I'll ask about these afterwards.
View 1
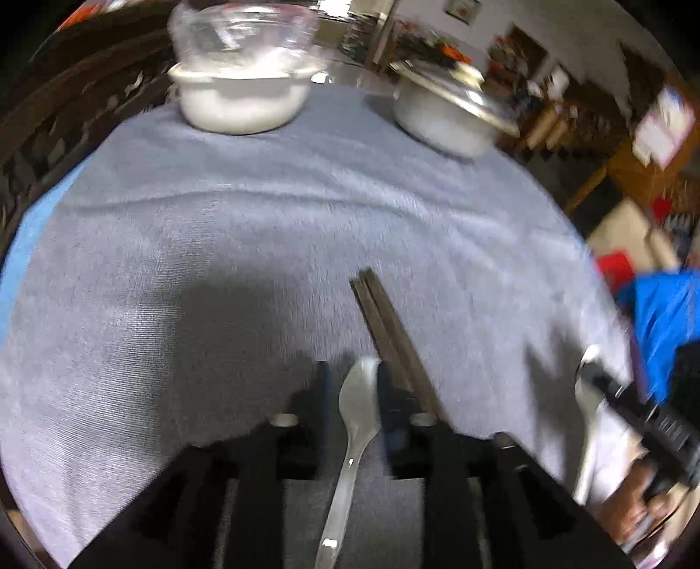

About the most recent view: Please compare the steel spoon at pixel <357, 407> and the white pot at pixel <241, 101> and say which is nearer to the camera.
The steel spoon.

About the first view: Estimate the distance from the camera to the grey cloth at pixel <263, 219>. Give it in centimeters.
17.5 centimetres.

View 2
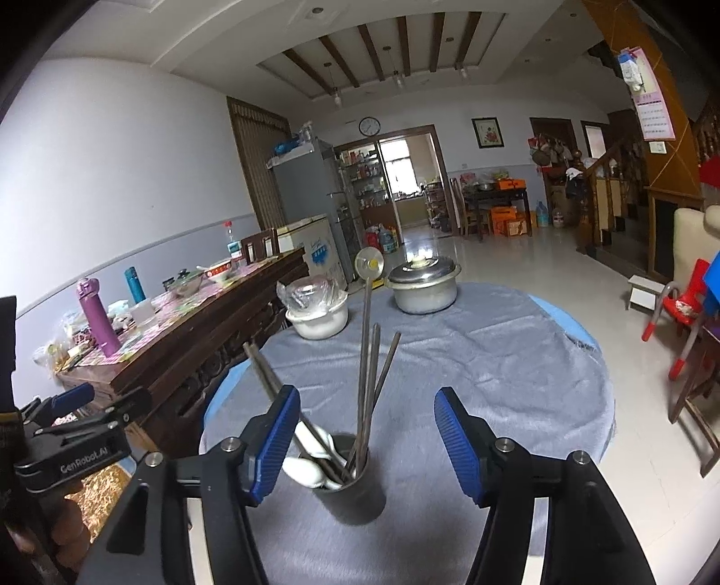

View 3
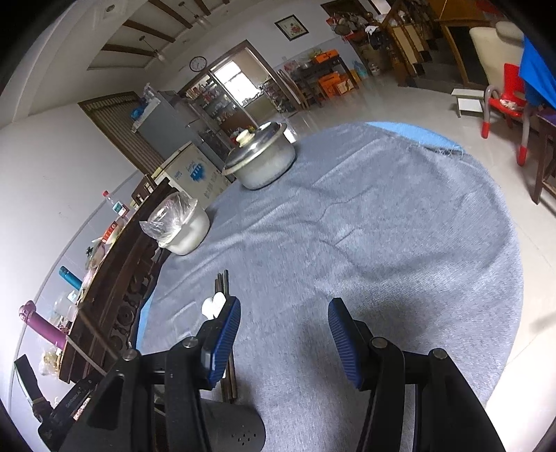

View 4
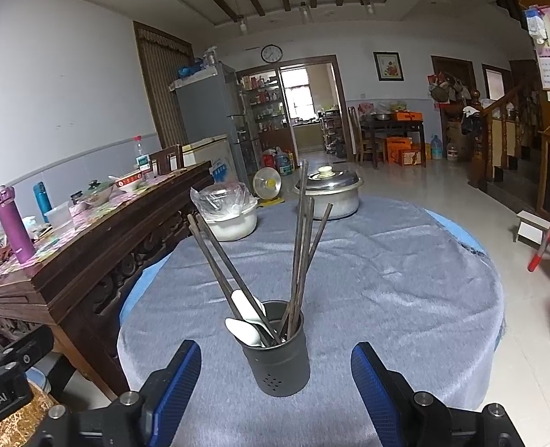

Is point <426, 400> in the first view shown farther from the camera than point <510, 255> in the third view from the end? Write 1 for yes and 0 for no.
0

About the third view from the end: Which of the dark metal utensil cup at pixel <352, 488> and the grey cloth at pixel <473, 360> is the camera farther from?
The grey cloth.

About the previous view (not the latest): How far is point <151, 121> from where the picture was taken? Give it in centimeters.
220.2 centimetres.

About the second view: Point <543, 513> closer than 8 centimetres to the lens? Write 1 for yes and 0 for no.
0

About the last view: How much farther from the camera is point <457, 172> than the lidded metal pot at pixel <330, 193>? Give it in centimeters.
257.7 centimetres.

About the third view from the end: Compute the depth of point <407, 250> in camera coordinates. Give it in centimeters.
420.5 centimetres.

